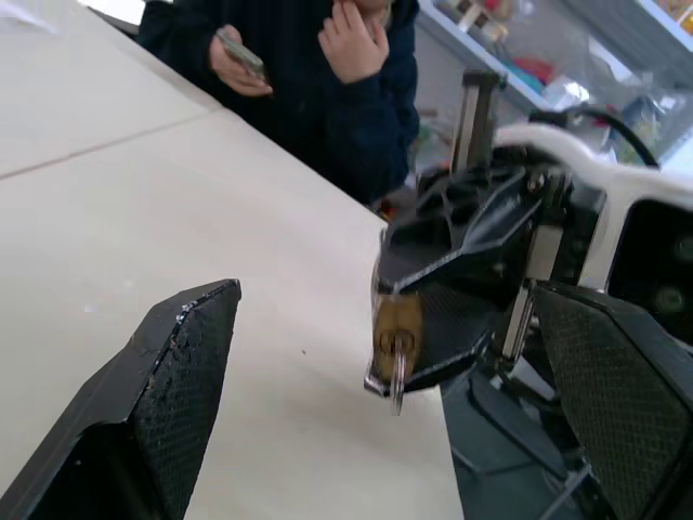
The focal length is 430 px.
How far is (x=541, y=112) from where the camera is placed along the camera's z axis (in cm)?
17.7

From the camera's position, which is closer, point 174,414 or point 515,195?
point 174,414

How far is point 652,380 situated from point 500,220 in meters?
0.061

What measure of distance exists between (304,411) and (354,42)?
23.74 inches

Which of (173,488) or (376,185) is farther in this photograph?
(376,185)

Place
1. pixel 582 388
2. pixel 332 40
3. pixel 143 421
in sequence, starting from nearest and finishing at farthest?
pixel 143 421 → pixel 582 388 → pixel 332 40

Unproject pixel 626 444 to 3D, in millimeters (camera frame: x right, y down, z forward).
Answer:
(46, 29, 68)

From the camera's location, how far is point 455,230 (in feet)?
0.332

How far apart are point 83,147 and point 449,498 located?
1.308ft

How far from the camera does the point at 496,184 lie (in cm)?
12.1

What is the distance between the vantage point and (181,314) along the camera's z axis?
0.239 ft

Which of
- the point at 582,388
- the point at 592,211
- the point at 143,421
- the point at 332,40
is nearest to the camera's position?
the point at 143,421

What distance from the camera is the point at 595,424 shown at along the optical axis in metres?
0.075

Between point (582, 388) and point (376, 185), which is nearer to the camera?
point (582, 388)

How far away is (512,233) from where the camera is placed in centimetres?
11.5

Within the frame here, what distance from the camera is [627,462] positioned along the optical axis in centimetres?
6.7

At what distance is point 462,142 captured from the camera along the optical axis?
137 millimetres

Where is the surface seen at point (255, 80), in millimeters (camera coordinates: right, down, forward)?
(-150, -305, 711)

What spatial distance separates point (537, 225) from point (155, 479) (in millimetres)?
118

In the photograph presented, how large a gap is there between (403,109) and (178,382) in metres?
0.881

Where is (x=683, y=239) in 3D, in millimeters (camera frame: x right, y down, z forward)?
(96, -6, 118)

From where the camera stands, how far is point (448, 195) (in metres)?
0.119

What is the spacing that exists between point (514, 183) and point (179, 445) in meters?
0.109
